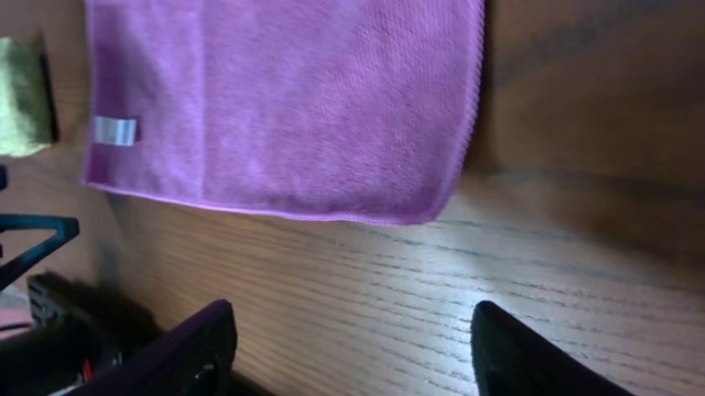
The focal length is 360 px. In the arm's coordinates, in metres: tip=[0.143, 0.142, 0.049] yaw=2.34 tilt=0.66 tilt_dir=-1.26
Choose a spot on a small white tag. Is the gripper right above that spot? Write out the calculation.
Small white tag: at (116, 130)
Going straight down, the gripper lands at: (441, 261)
Error right in the picture ~ -0.268 m
Error up in the picture ~ 0.057 m
Picture right, in the arm's axes = (cos(yaw), sin(yaw)) = (cos(2.34), sin(2.34)) = (-0.696, 0.718)
Picture up, in the arm's axes = (-sin(yaw), cos(yaw)) = (-0.718, -0.696)
Move = error right * picture right + error up * picture up = -0.268 * (-0.696, 0.718) + 0.057 * (-0.718, -0.696) = (0.146, -0.232) m
Target = tip + move = (0.143, 0.142) + (0.146, -0.232) = (0.289, -0.090) m
Length of the move = sqrt(0.146**2 + (-0.232)**2) = 0.274 m
Lined up (within 0.02 m)? 0.274 >= 0.02, so no
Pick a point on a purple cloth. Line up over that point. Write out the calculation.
Purple cloth: at (300, 100)
Going straight down, the gripper lands at: (441, 261)
Error right in the picture ~ -0.076 m
Error up in the picture ~ 0.069 m
Picture right, in the arm's axes = (cos(yaw), sin(yaw)) = (cos(2.34), sin(2.34)) = (-0.696, 0.718)
Picture up, in the arm's axes = (-sin(yaw), cos(yaw)) = (-0.718, -0.696)
Move = error right * picture right + error up * picture up = -0.076 * (-0.696, 0.718) + 0.069 * (-0.718, -0.696) = (0.003, -0.103) m
Target = tip + move = (0.143, 0.142) + (0.003, -0.103) = (0.146, 0.039) m
Length of the move = sqrt(0.003**2 + (-0.103)**2) = 0.103 m
Lined up before moving (within 0.02 m)? 0.103 >= 0.02, so no
